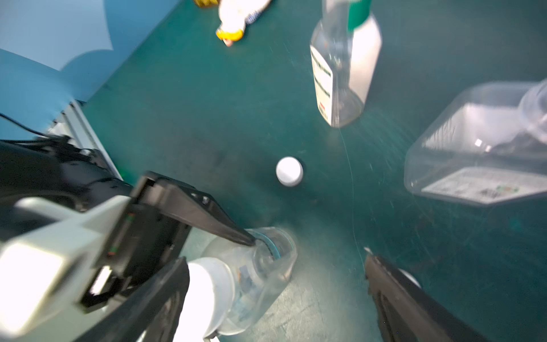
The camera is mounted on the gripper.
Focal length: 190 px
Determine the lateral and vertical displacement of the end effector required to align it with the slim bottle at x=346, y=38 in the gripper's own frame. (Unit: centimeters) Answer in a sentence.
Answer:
Aligning the claw with the slim bottle at x=346, y=38 in the gripper's frame takes 6.8 cm to the right and 10.3 cm up.
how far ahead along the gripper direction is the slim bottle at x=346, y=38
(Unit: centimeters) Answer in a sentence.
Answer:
The approach depth from the fingertips to the slim bottle at x=346, y=38 is about 15.2 cm.
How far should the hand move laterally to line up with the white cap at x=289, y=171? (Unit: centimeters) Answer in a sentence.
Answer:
The left/right gap between the gripper fingers and the white cap at x=289, y=171 measures 2.2 cm to the right.
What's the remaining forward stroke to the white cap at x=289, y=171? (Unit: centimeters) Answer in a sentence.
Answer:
Counting only the direction the gripper points, the white cap at x=289, y=171 is ahead of the jaw tips by 19.3 cm.
